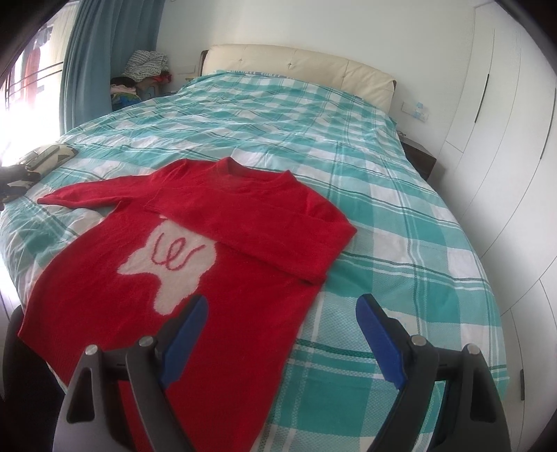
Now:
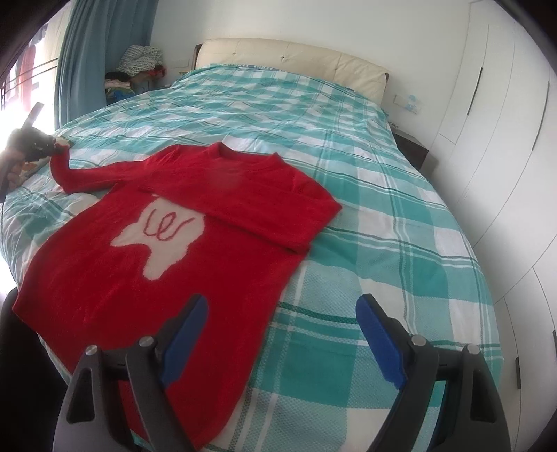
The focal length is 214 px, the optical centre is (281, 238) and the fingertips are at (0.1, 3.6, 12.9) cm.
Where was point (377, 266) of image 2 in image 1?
[392, 294]
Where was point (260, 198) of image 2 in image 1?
[273, 222]
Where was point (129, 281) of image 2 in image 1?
[139, 315]
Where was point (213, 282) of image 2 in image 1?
[228, 318]
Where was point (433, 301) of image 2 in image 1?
[445, 327]
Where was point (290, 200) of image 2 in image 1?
[304, 224]
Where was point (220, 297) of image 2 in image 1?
[236, 334]
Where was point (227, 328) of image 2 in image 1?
[245, 367]
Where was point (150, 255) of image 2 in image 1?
[160, 286]
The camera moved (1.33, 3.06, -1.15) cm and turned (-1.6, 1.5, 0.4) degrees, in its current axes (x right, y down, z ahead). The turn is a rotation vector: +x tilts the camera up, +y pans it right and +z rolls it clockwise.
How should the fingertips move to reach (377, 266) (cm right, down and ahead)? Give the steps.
Same point in image 1: (392, 294)
Lens distortion: too large to triangulate
Depth ≈ 29.4 cm
Right of the camera ≈ 14.2 cm
Down from the camera ≈ 4.2 cm
From the fingertips = (right, down, depth) − fingertips = (14.2, 4.2, 29.4) − (0.1, 3.6, 12.9) = (14.1, 0.6, 16.5) cm
Between the fingers? no
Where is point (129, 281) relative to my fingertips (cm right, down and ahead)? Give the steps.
Same point in image 1: (139, 315)
Lens distortion: too large to triangulate
Depth ≈ 19.5 cm
Right of the camera ≈ -17.2 cm
Down from the camera ≈ 4.9 cm
From the fingertips = (right, down, depth) − fingertips = (-17.2, 4.9, 19.5) − (0.1, 3.6, 12.9) = (-17.3, 1.3, 6.6) cm
Between the fingers? no
